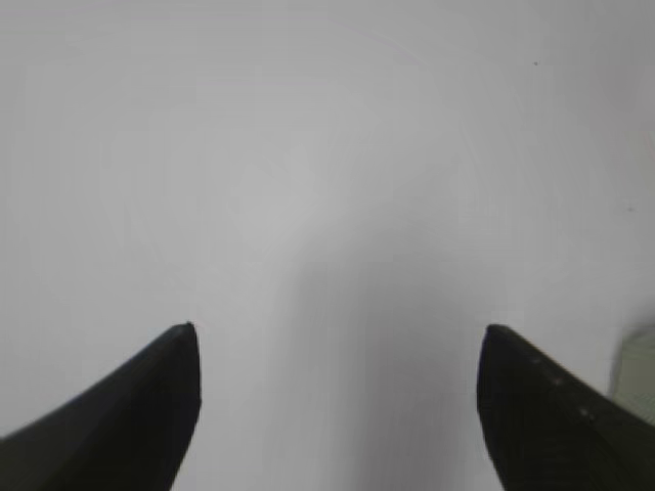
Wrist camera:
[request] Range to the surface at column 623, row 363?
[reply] 35.3 centimetres.
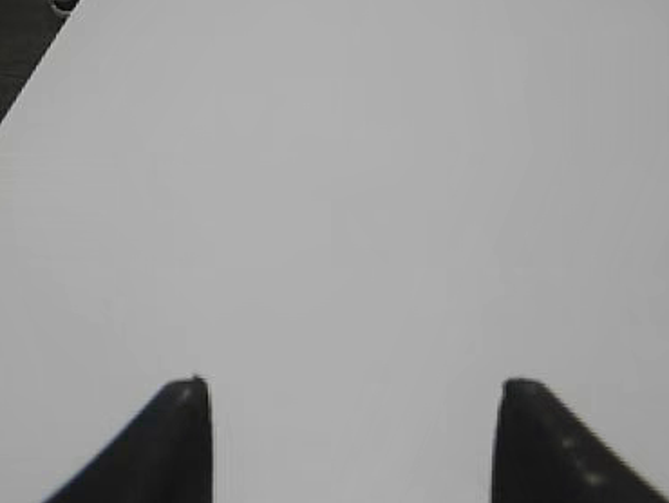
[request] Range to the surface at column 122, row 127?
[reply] 47.8 centimetres.
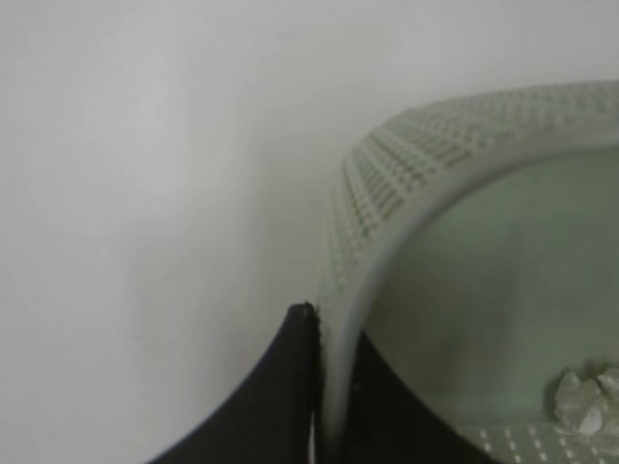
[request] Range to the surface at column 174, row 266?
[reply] 20.4 centimetres.
